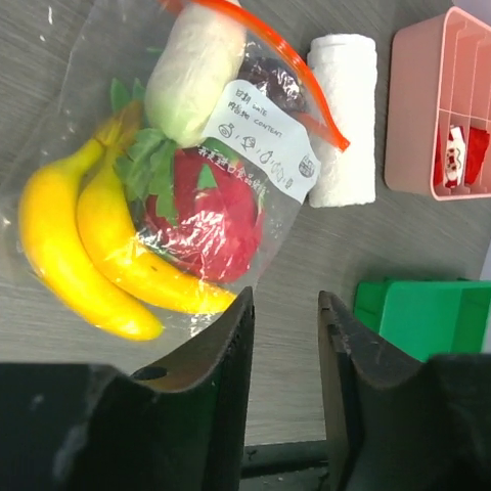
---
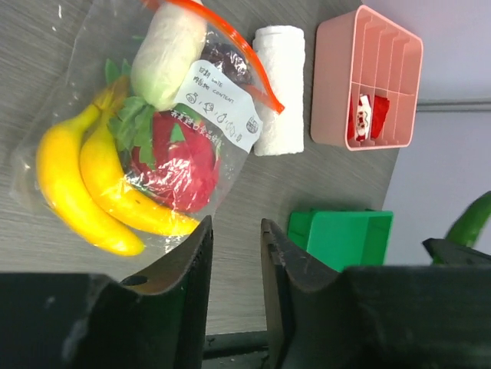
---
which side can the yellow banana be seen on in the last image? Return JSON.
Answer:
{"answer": "left"}
